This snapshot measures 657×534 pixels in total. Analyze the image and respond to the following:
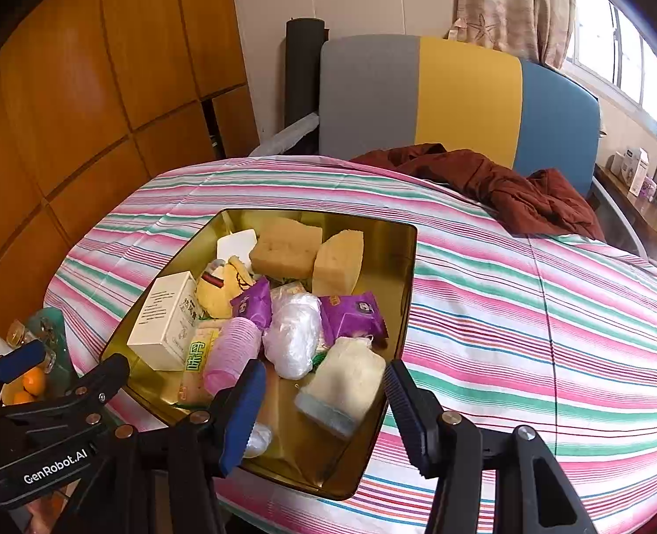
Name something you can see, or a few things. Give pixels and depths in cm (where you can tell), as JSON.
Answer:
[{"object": "cream sock", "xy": [344, 385], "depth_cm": 17.6}, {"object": "gold tray", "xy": [408, 267]}, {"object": "dark red cloth", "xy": [484, 184], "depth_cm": 39.3}, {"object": "clear plastic bag", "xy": [294, 335]}, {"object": "white box", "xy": [166, 322], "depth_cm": 21.9}]

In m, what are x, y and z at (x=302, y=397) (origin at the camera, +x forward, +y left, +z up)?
(0.180, 0.019, -0.095)

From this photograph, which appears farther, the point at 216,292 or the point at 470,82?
the point at 470,82

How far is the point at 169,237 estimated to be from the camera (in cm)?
43.0

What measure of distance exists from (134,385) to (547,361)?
1.533 feet

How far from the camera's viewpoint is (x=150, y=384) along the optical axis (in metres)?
0.230

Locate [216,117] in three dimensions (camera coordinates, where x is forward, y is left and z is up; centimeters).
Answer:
(103.5, 50.6, 70.3)

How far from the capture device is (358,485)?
11.8 cm

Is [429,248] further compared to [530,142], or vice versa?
[530,142]

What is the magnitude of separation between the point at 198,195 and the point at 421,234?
465 mm

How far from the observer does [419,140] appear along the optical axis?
876 mm

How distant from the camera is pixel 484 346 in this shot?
0.235 m

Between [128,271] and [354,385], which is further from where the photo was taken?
[128,271]

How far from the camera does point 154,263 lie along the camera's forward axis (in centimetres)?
38.5

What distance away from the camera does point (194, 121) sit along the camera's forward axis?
3.087 ft

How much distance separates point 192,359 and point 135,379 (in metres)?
0.105

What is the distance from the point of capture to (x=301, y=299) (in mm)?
223

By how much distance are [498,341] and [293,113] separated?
3.862 feet
